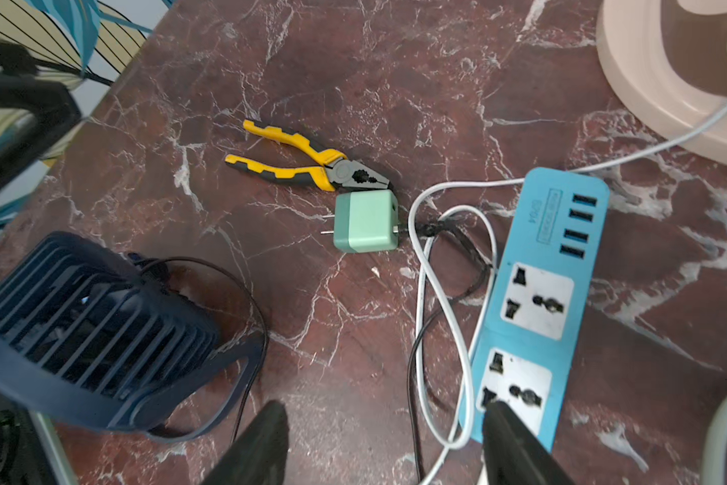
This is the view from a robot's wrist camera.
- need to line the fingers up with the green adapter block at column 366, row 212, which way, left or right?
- left
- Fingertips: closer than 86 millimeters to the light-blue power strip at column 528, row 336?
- nope
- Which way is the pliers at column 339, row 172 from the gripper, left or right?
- left
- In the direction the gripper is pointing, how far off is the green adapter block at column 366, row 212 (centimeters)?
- 17.3 centimeters
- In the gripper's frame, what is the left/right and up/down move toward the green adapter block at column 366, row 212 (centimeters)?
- 1.5 centimeters left / 2.1 centimeters down
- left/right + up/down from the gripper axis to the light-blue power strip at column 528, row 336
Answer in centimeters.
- 8.3 centimeters right / 5.5 centimeters down
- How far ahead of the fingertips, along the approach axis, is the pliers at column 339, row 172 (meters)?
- 0.215 meters
